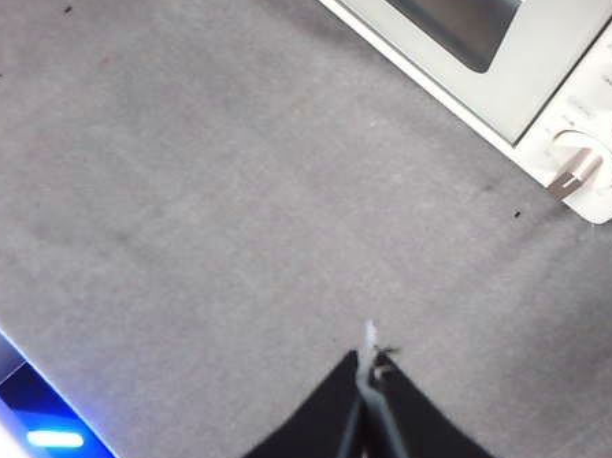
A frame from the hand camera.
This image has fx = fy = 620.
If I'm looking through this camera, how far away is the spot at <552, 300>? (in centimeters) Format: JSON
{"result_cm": 35.1}
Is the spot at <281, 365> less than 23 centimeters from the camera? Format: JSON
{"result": false}
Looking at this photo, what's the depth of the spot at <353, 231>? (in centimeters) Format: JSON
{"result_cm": 36.4}
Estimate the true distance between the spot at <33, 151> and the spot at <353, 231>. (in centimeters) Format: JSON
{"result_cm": 19.2}
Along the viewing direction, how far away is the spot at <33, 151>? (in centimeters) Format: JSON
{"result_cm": 38.0}
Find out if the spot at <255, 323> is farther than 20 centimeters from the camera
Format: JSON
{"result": true}
